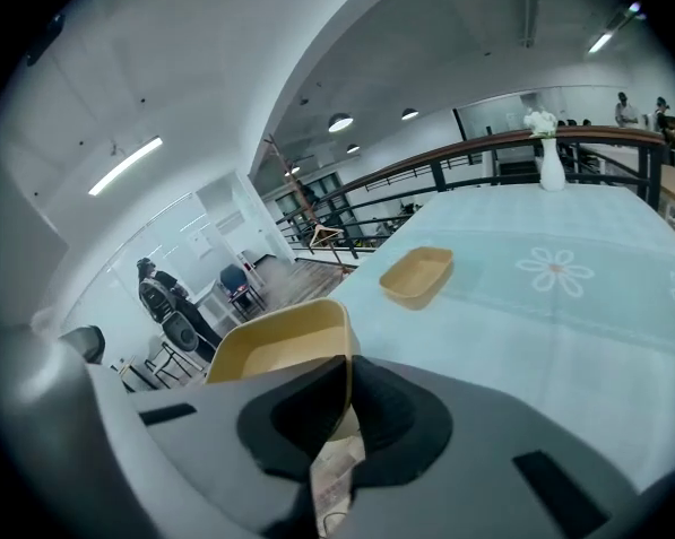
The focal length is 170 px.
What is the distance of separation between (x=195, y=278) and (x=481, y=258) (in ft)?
12.539

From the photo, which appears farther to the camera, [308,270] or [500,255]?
[308,270]

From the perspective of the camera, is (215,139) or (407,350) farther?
(215,139)

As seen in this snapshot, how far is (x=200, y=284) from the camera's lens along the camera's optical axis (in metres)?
2.768

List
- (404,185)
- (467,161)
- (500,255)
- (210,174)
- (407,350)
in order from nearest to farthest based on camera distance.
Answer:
(407,350), (500,255), (210,174), (467,161), (404,185)

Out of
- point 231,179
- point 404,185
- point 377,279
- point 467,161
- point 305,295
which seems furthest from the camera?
point 404,185

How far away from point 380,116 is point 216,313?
23.835ft

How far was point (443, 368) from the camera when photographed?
7.65 inches

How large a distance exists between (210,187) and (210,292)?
2337mm

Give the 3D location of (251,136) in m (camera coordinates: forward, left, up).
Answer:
(2.074, 1.319, 1.998)

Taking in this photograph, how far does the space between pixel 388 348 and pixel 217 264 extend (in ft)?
11.795

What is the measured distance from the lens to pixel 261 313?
243.1 cm

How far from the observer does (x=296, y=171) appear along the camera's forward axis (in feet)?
17.148

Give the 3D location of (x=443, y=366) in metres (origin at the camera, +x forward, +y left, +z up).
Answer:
(0.197, -0.149, -0.139)

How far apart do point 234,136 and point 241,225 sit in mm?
3164

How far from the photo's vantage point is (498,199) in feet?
1.585

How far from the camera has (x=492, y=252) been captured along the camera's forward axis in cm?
31.0

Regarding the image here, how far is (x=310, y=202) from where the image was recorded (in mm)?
1567

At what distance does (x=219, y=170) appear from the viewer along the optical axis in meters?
2.705

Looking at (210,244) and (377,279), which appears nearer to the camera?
(377,279)

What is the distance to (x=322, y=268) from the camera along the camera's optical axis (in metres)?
2.745

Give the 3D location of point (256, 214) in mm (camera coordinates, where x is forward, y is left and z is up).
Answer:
(3502, 1788, 1209)

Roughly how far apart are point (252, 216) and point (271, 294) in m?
2.204
